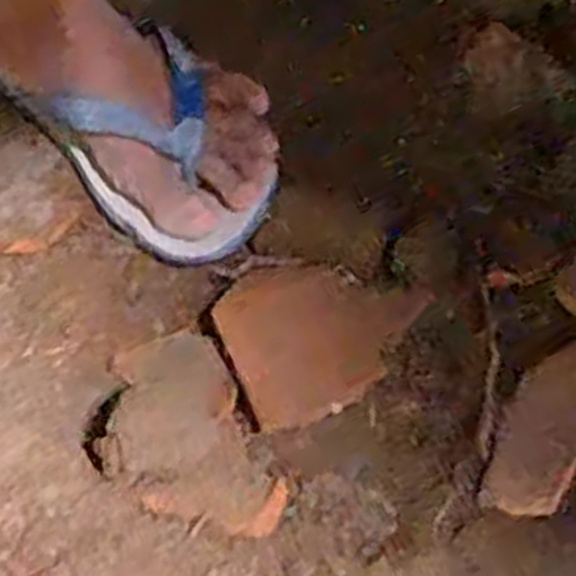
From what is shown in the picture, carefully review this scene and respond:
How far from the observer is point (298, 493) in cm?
49.1

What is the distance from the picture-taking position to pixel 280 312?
547 mm

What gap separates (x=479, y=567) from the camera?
1.565ft

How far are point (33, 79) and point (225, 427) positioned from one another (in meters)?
0.226

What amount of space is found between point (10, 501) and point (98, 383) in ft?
0.242

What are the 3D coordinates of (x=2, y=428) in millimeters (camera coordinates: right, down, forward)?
(-140, 69, 519)

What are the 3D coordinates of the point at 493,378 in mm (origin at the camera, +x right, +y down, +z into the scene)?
(102, 45, 528)

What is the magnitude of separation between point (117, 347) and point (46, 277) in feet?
0.191

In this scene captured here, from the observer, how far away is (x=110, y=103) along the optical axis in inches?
22.44

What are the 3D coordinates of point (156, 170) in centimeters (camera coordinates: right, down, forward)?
(-7.0, -6.3, 56.9)

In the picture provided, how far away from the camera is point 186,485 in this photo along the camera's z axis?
48.6 cm

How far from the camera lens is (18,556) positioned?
0.477 m

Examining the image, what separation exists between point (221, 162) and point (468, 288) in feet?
0.486

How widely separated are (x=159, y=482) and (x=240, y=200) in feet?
0.537

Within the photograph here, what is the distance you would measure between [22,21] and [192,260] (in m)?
0.157

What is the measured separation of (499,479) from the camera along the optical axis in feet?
1.632

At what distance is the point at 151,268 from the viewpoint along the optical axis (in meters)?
0.572

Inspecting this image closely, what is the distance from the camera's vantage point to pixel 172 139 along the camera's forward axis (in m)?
0.572
